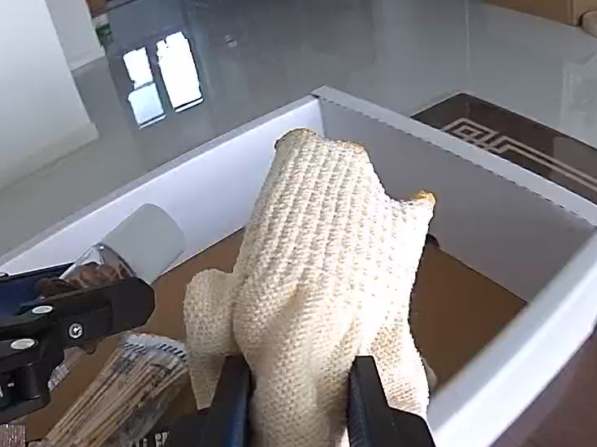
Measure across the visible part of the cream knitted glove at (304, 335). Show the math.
Actual size ≈ 6.1 cm
Edge pixels: (184, 332), (413, 339)
Size in the image = √((413 − 184)² + (339 − 332)²) = 229 px
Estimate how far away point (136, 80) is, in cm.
257.2
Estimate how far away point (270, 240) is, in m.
0.123
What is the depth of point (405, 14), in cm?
273.5
